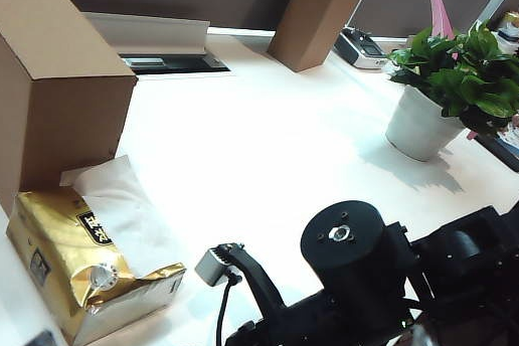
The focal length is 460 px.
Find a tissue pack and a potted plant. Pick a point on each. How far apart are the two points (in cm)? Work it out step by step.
Tissue pack: at (89, 287), depth: about 36.7 cm
Potted plant: at (460, 80), depth: about 84.7 cm
Offset in the image plane: about 55.0 cm
Depth offset = 84.7 - 36.7 = 48.0 cm
Straight-line distance = sqrt(offset in the image plane^2 + depth offset^2) = sqrt(55.0^2 + 48.0^2) = 73.0 cm
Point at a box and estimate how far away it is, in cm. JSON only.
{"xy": [41, 89], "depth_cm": 36.0}
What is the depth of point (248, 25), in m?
1.10
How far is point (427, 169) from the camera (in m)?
0.99
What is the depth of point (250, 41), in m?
1.12
